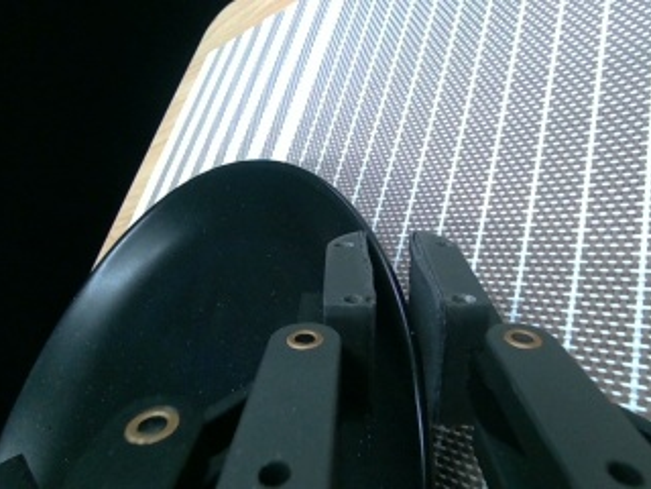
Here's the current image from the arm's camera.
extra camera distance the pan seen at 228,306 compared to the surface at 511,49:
4.1 cm
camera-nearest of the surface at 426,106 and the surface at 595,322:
the surface at 595,322
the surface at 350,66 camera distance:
19.6 cm
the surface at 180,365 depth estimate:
18.6 cm
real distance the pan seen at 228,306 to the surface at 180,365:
3.5 cm
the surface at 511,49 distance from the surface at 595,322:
9.1 cm
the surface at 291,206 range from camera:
16.6 cm
